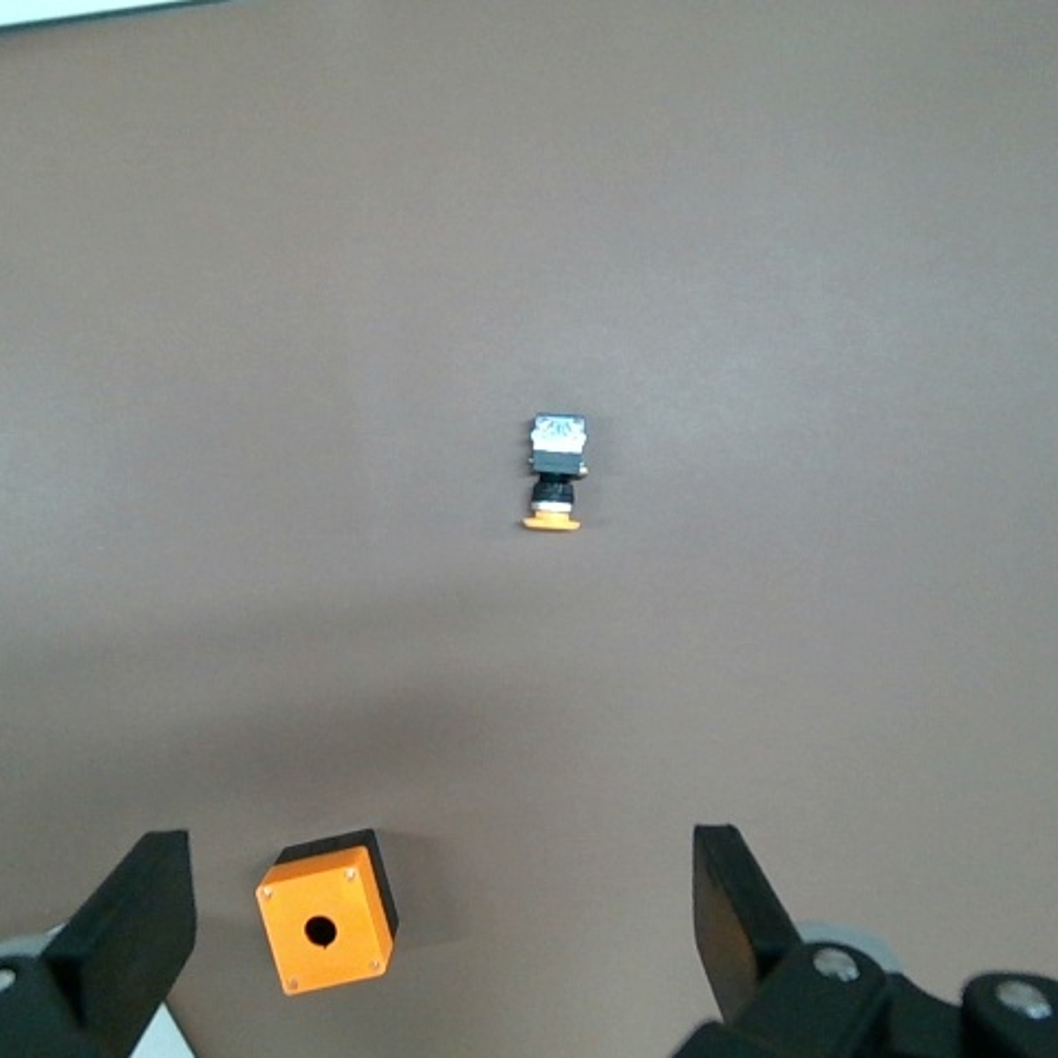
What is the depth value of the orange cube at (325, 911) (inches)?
About 22.4 in from the camera.
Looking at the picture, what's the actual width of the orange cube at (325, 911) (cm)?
It measures about 8.5 cm.
